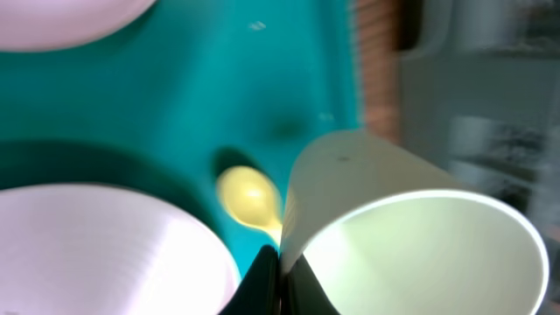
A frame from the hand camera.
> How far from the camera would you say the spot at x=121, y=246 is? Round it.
I'd say 0.17 metres.
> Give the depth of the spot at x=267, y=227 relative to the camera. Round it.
It's 0.19 metres away.
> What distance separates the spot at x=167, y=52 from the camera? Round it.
0.14 metres from the camera.
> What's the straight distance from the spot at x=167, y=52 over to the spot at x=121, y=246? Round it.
Just about 0.12 metres.
